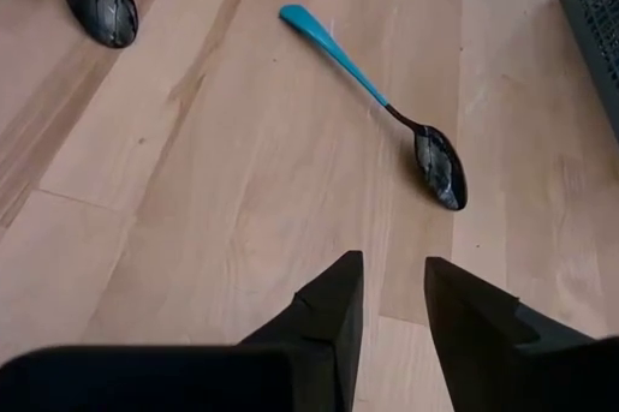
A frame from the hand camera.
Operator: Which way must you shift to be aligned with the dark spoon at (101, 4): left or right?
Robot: left
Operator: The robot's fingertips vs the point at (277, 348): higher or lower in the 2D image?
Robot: higher
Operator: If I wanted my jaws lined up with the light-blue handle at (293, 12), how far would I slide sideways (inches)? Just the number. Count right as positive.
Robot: -2.3
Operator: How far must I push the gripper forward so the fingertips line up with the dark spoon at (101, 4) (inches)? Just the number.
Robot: 6.0
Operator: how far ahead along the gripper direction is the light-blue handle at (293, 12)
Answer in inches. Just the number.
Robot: 8.7
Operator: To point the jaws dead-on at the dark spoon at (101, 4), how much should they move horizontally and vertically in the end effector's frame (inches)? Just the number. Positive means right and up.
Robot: -6.3, 3.3
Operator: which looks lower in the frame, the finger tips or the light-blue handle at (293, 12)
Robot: the finger tips
